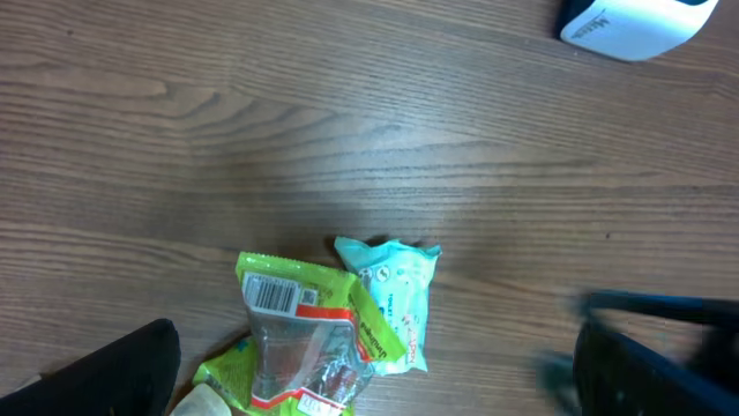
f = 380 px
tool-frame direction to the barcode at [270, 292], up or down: down
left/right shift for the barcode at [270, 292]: 6.5 centimetres left
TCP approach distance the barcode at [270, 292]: 12.4 centimetres
